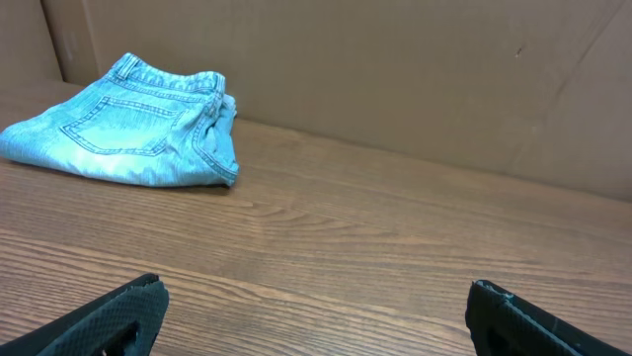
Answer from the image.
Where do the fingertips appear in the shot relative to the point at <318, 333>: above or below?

above

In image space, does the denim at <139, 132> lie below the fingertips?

no

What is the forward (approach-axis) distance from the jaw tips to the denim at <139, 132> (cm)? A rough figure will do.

35

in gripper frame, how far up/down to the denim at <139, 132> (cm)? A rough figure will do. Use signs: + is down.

6

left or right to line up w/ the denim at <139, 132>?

left

